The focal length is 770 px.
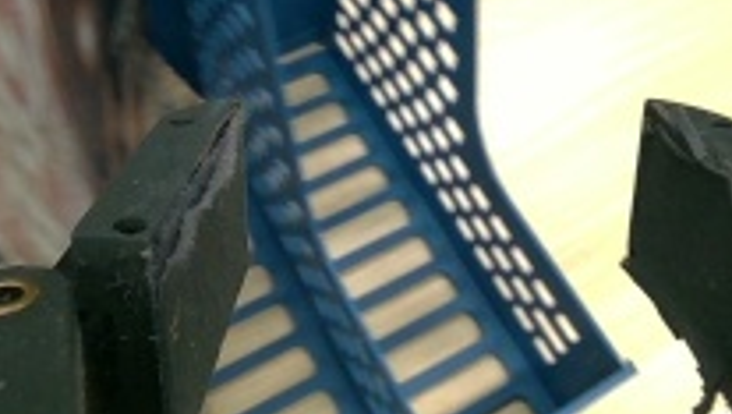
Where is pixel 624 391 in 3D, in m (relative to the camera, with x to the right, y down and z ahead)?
(0.129, 0.091, 0.392)

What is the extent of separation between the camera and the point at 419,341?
397 millimetres

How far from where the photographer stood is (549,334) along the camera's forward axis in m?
0.36

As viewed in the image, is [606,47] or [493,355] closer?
[493,355]

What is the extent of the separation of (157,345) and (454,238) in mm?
344

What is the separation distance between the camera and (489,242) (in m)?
0.37

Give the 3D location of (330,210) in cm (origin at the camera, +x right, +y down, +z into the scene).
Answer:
(-1.9, 0.1, 42.3)

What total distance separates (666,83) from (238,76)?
11.48 inches

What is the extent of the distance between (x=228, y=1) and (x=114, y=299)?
0.745 feet

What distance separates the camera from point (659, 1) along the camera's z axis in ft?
1.66

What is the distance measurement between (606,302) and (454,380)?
0.305ft

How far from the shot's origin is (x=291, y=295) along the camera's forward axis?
402 mm

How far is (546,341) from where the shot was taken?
1.192 feet

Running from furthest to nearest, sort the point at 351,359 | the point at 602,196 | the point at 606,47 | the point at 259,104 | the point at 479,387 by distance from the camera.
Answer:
the point at 606,47
the point at 602,196
the point at 479,387
the point at 351,359
the point at 259,104

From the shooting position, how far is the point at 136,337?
74mm

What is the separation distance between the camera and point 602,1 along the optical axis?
19.81 inches

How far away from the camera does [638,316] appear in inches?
16.11

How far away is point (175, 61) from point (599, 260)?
0.829 feet

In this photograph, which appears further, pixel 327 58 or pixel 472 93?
pixel 327 58

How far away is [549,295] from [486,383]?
62 mm

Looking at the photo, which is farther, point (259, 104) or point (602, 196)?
point (602, 196)

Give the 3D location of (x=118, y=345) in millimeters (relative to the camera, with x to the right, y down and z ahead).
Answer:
(-23, 13, 75)

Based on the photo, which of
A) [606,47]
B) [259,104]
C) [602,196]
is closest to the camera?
[259,104]
